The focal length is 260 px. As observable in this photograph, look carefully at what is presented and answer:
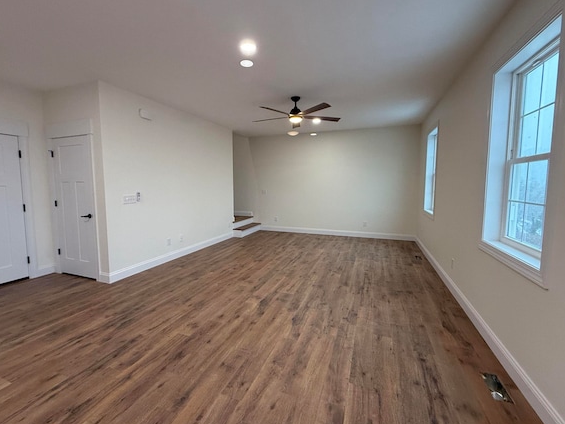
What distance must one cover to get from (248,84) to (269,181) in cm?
423

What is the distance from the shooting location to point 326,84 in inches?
137

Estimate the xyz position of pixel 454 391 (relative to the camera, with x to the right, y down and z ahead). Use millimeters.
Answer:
(1162, 1214, 1812)

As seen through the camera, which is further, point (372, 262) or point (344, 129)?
point (344, 129)

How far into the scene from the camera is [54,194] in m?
3.86

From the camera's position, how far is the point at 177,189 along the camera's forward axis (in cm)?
472

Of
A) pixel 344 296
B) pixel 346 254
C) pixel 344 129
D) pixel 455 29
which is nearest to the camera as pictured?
pixel 455 29

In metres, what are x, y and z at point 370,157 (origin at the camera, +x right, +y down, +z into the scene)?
(2.22, -1.39, 6.56)

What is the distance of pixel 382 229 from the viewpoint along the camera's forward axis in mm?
6681

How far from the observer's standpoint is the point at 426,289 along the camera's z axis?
11.6ft

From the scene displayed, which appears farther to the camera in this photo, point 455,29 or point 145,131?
point 145,131

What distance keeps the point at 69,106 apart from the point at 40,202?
60.2 inches

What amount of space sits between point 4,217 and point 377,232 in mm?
7082

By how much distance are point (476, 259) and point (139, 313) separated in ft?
11.7

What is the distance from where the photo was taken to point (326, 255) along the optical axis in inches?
202

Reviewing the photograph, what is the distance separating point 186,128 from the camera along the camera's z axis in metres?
4.83

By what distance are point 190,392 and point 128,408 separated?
37 centimetres

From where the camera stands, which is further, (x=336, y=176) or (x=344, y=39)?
(x=336, y=176)

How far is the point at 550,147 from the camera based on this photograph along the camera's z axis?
1.64 metres

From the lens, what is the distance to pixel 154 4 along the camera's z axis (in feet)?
6.19

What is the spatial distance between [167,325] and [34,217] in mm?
3004

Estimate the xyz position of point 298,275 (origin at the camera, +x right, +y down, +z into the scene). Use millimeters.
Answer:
(240, 973, 4011)

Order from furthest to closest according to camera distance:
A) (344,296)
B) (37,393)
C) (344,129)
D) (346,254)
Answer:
1. (344,129)
2. (346,254)
3. (344,296)
4. (37,393)
